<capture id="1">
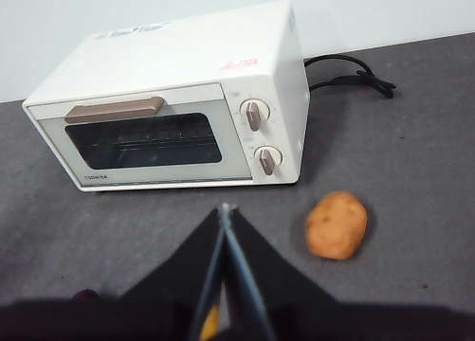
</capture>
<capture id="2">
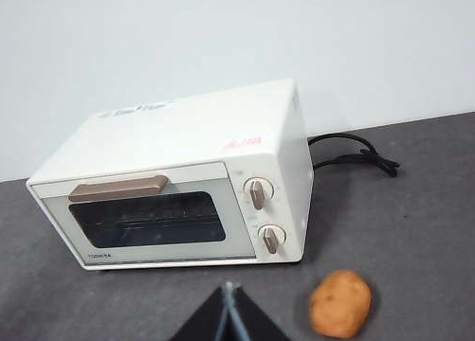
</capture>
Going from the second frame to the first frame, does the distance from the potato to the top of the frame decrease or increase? decrease
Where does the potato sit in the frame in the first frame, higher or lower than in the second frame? higher
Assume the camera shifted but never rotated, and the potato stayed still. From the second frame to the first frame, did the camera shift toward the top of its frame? no
